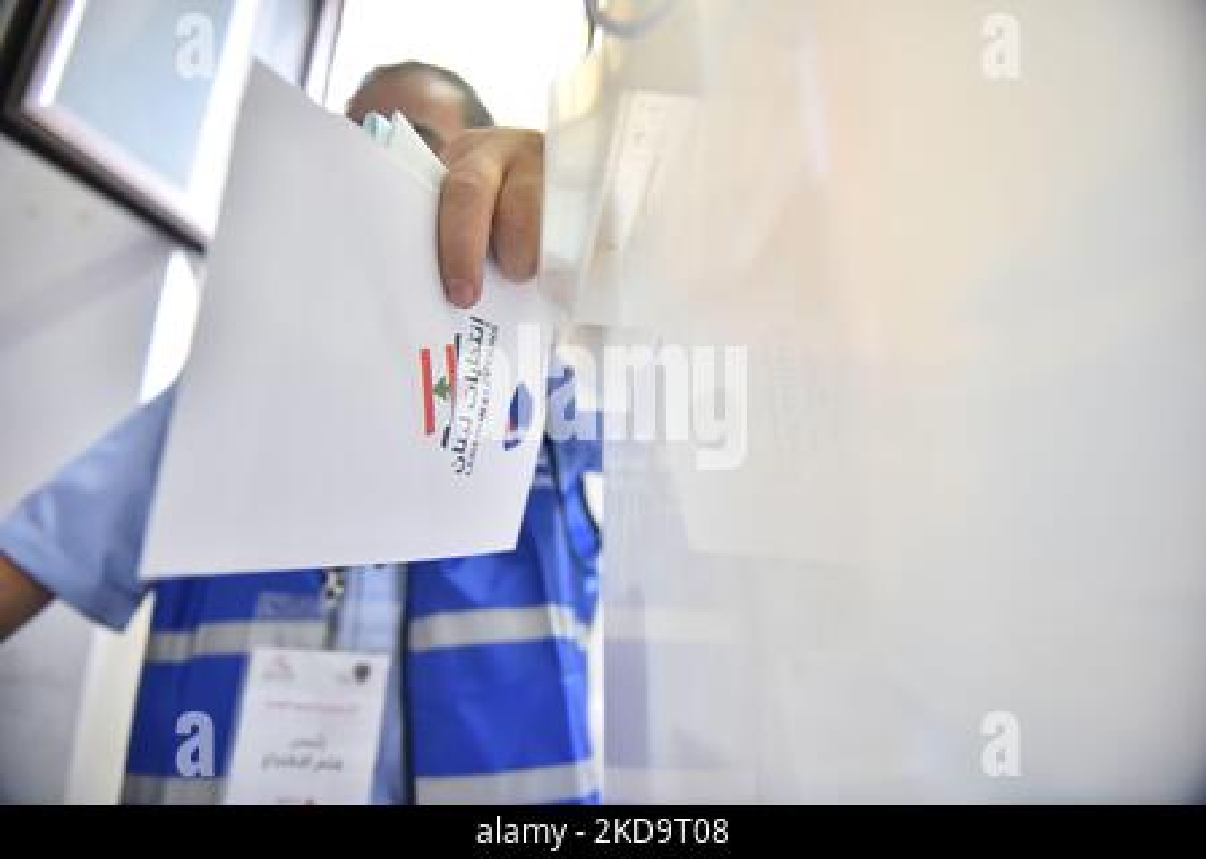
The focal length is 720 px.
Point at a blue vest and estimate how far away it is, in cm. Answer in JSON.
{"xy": [436, 640], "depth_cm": 53.5}
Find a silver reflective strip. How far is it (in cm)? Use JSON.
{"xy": [498, 629], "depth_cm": 53.7}
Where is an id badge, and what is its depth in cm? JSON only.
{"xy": [310, 720], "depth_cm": 51.8}
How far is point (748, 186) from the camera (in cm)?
28.6
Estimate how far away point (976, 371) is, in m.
0.215
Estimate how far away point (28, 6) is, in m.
0.498
